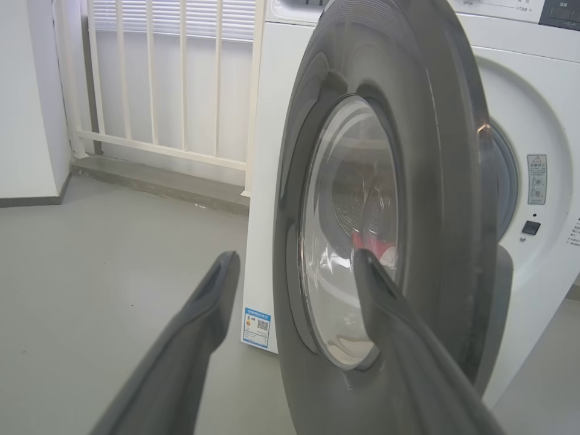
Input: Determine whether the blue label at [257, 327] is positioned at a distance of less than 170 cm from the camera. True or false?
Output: true
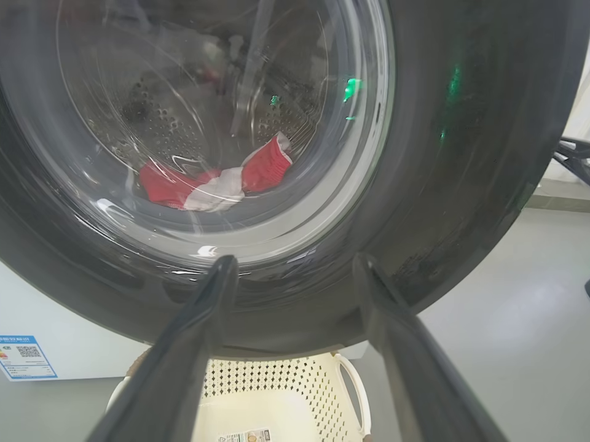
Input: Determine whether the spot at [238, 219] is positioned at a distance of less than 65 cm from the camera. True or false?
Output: true
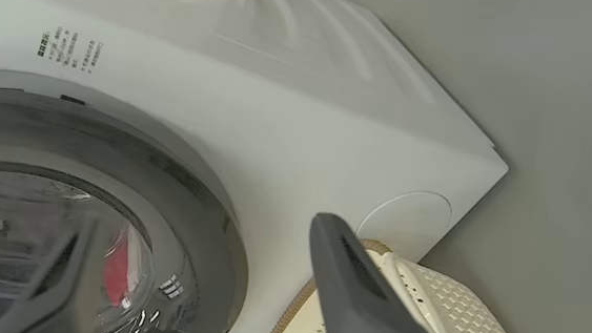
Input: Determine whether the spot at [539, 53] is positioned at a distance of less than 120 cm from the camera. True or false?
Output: true
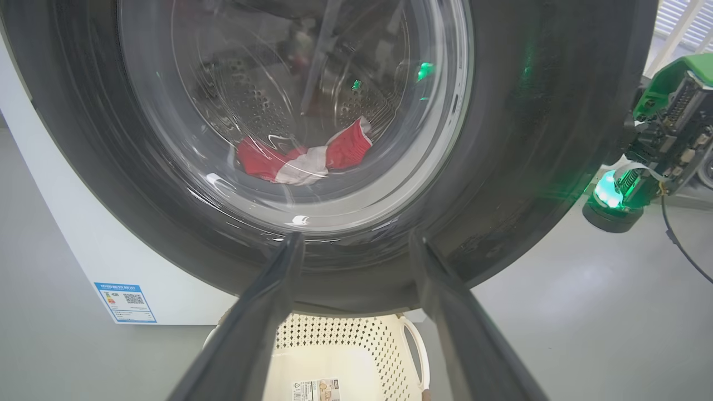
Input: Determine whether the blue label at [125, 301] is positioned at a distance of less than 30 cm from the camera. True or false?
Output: false
